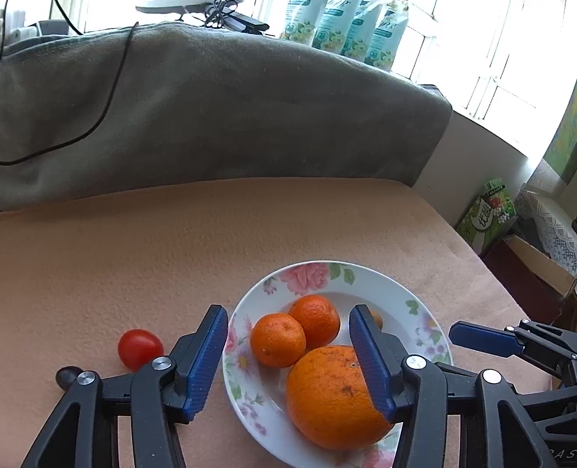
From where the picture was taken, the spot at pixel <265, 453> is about 13 centimetres away.
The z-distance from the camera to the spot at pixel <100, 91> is 18 centimetres.
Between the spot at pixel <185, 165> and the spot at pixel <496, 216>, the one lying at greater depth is the spot at pixel <496, 216>.
